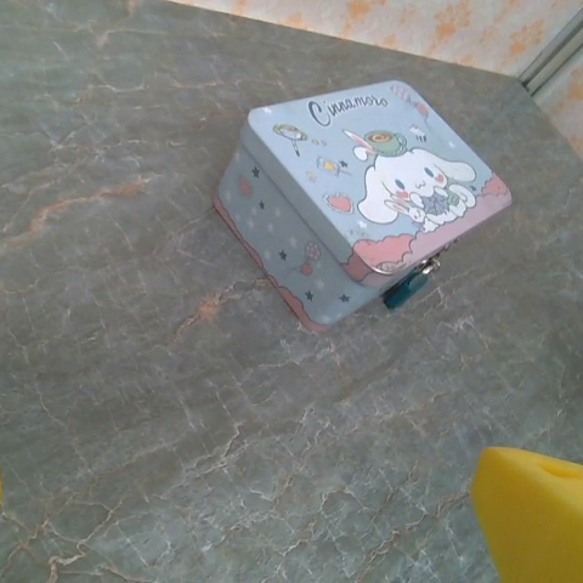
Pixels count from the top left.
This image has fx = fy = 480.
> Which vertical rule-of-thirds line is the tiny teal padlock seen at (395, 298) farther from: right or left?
left
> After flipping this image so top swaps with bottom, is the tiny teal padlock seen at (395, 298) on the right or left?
right
